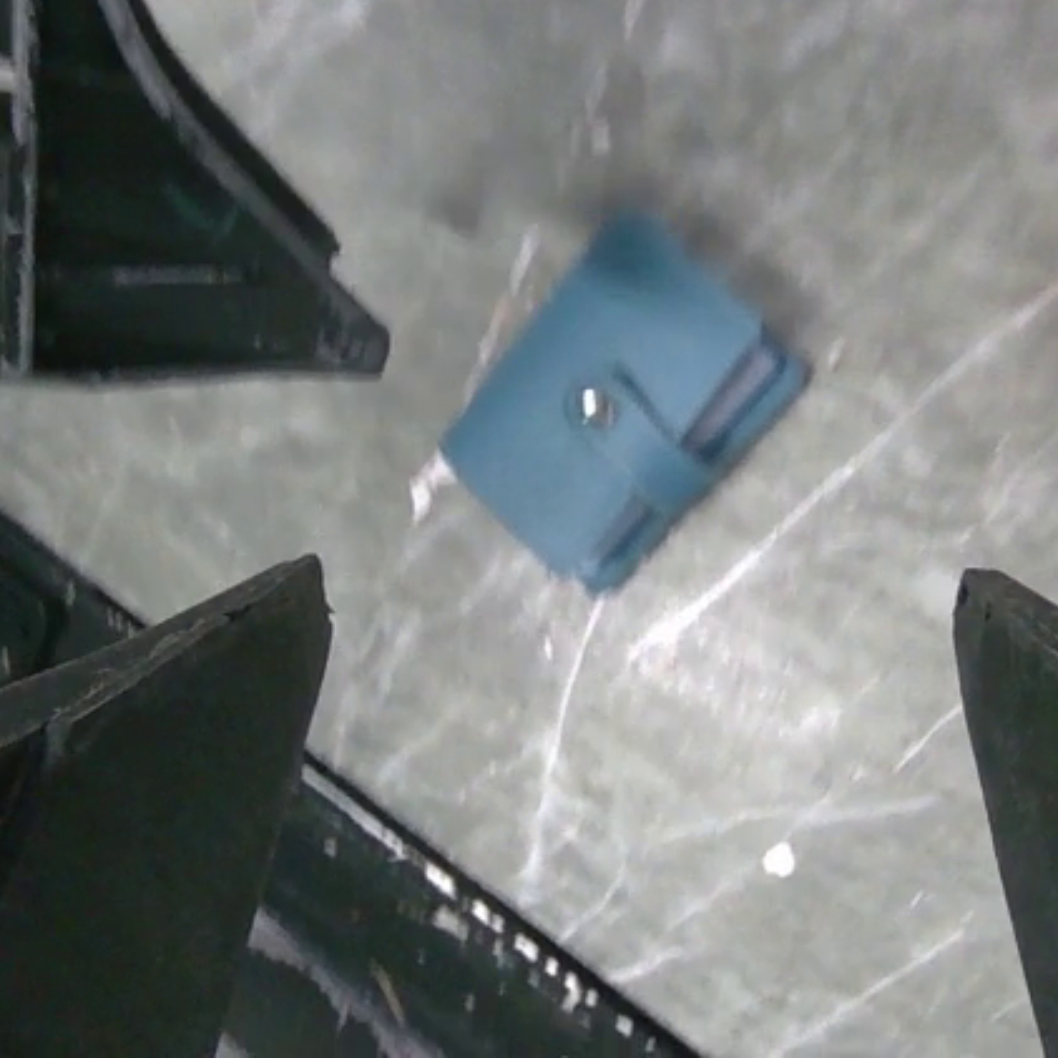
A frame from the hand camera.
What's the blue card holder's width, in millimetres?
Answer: 103
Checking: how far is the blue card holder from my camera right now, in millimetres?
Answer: 332
